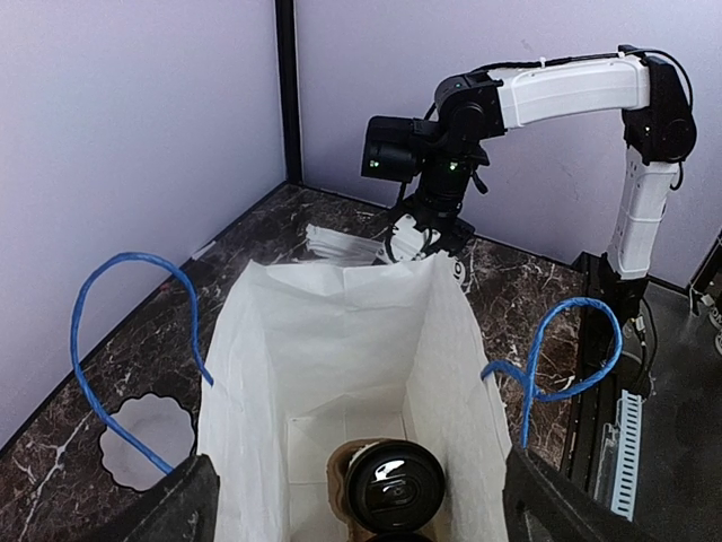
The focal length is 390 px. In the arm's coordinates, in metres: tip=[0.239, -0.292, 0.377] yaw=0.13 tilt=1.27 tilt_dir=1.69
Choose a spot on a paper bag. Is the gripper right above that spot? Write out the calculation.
Paper bag: pixel (339, 339)
Spot straight below the gripper: below the picture
Gap right in the picture ≈ -0.013 m
Gap up in the picture ≈ 0.193 m
Picture right, in the arm's axes = (cos(yaw), sin(yaw)) = (cos(0.13), sin(0.13)) = (0.992, 0.130)
Picture up, in the arm's axes = (-sin(yaw), cos(yaw)) = (-0.130, 0.992)
Move = gap right × picture right + gap up × picture up = -0.013 × (0.992, 0.130) + 0.193 × (-0.130, 0.992) = (-0.038, 0.190) m
Target = tip + move = (0.239, -0.292) + (-0.038, 0.190) = (0.201, -0.102) m
Length of the move = √((-0.038)² + 0.190²) = 0.194 m
Lined up (within 0.02 m)? 0.194 ≥ 0.02, so no
